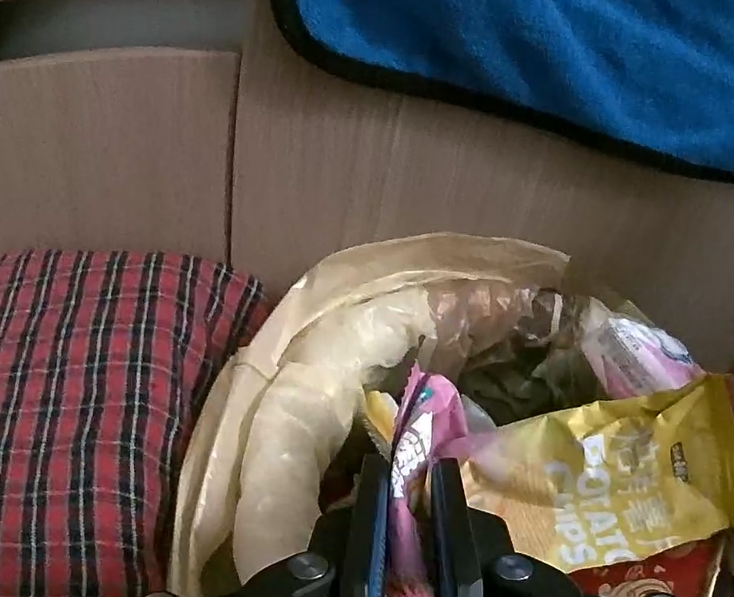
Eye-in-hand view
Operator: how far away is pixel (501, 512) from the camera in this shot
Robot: 4.4in.
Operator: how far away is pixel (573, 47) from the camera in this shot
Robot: 6.3in.
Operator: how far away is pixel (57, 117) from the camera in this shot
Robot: 6.5in.
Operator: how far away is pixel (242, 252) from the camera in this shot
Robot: 8.6in.
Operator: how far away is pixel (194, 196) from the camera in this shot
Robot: 7.8in.
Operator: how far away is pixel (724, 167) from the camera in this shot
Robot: 8.0in.
